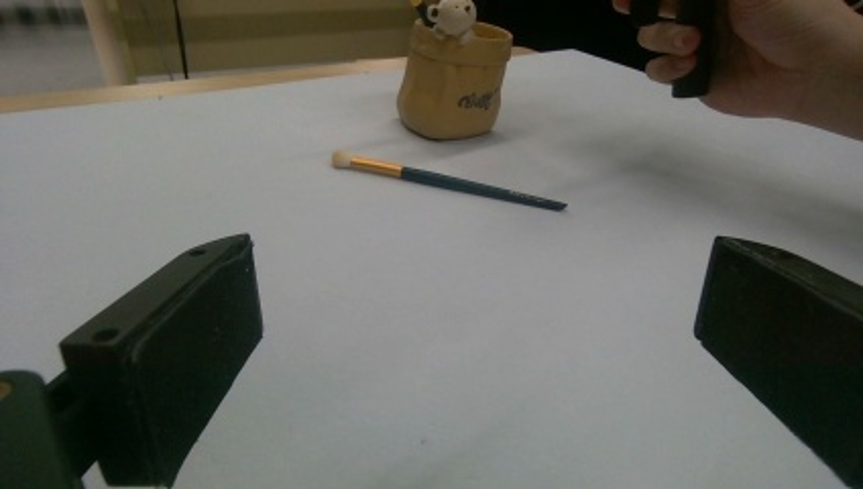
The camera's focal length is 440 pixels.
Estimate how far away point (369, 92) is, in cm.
42.2
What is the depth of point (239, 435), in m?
0.145
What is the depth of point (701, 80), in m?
0.315
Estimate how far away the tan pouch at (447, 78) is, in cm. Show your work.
Actual size ≈ 7.4 cm
Opposite edges: (405, 70), (499, 89)
Size in the image = sqrt((499 - 405)^2 + (89 - 70)^2) = 96 px
Depth = focal length * actual size / size in the image = 440 * 7.4 / 96 = 33.9 cm
